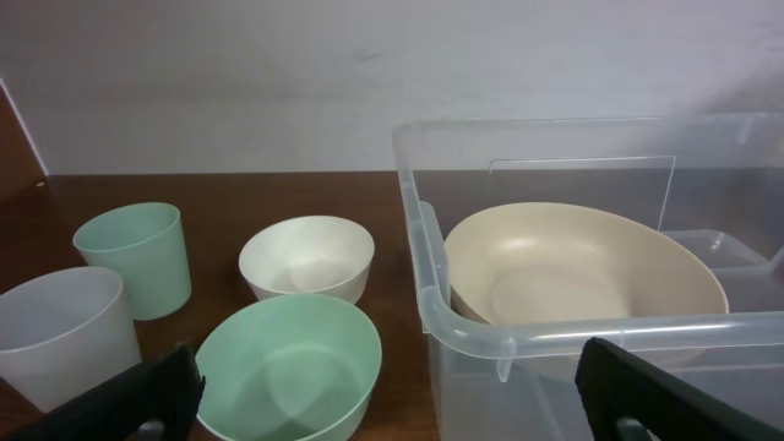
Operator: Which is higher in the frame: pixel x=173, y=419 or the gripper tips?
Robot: The gripper tips are higher in the frame.
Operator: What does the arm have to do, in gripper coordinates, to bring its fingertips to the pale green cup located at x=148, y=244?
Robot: The hand-frame displacement from the fingertips to the pale green cup located at x=148, y=244 is 0.191 metres to the left, 0.080 metres down and 0.198 metres forward.
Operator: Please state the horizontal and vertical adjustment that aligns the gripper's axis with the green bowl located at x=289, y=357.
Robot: In gripper coordinates, pointing the fingers straight at the green bowl located at x=289, y=357 calls for a shift of 0.080 metres to the left and 0.156 metres down.
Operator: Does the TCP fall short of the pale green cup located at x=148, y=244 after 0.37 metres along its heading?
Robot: No
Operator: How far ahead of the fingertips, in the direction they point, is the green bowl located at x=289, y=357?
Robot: Around 0.158 metres forward.
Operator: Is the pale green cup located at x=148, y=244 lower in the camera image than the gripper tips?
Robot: No.
